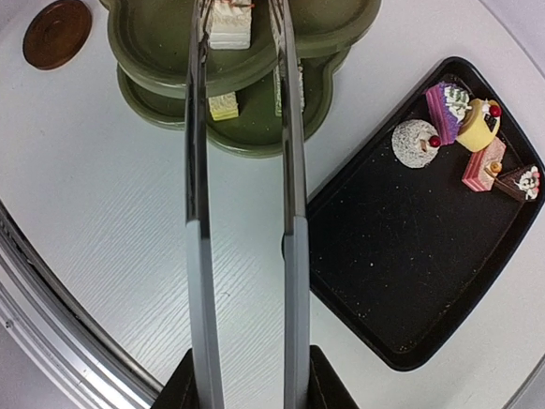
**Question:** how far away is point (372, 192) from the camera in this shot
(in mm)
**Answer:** 347

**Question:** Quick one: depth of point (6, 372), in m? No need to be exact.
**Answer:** 0.30

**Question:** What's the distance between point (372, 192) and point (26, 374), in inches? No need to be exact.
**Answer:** 20

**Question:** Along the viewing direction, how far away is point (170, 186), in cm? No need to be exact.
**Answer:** 33

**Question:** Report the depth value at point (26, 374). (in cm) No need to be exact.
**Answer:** 31

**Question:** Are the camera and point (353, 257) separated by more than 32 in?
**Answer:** No

